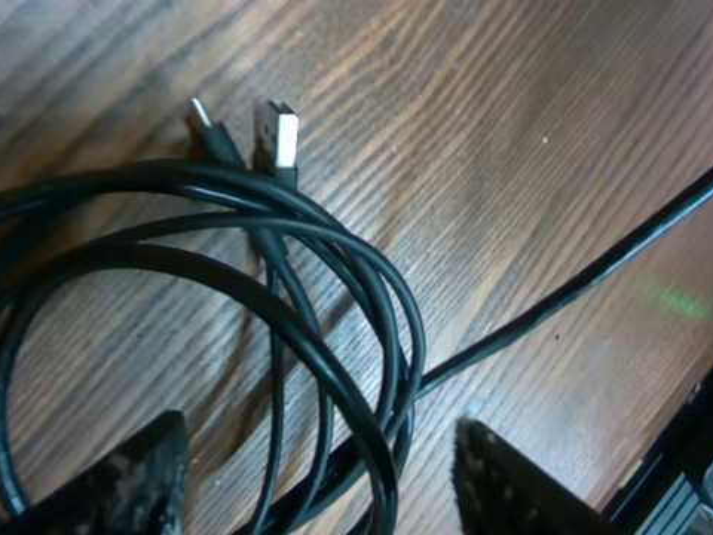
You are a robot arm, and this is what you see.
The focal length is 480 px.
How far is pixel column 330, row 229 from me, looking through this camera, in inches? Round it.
4
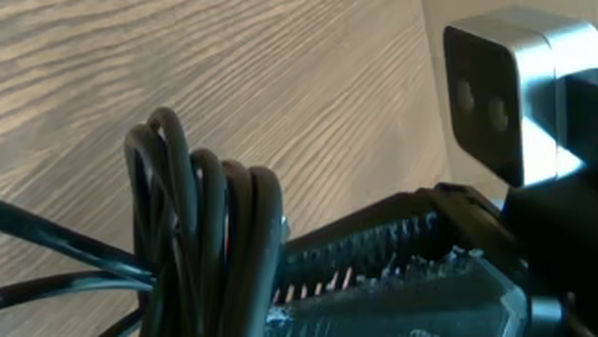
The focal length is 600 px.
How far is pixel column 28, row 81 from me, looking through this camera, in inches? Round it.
10
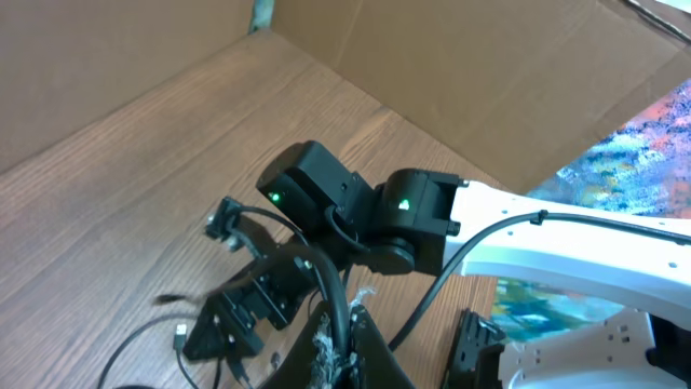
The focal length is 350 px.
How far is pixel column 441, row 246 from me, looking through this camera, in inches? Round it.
11
